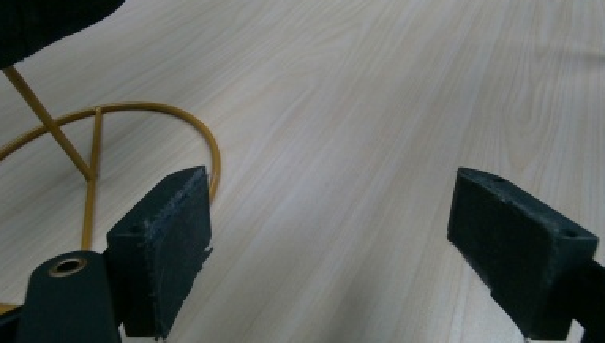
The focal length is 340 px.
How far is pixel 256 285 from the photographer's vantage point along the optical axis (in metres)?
0.174

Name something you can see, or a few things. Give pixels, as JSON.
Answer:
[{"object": "gold wire stand", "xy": [92, 146]}, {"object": "black hat", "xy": [37, 8]}]

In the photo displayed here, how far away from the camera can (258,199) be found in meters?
0.210

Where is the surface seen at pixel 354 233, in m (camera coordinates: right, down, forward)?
(0.029, 0.035, 0.193)

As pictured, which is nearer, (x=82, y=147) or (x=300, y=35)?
(x=82, y=147)

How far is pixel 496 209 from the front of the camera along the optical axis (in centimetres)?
7.5

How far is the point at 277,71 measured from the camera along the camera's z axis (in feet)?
0.992

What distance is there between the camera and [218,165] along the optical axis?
0.227m

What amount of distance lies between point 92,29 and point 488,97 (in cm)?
39.6

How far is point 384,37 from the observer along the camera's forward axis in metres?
0.342

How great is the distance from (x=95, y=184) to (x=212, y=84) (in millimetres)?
123

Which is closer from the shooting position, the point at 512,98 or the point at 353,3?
the point at 512,98

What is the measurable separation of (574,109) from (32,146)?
0.406m

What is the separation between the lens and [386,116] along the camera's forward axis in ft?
0.855

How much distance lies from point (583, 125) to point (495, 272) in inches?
9.62

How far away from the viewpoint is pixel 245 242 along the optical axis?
19.0 cm

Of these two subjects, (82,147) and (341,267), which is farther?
(82,147)

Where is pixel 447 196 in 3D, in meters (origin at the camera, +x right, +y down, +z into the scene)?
(0.089, 0.015, 0.210)
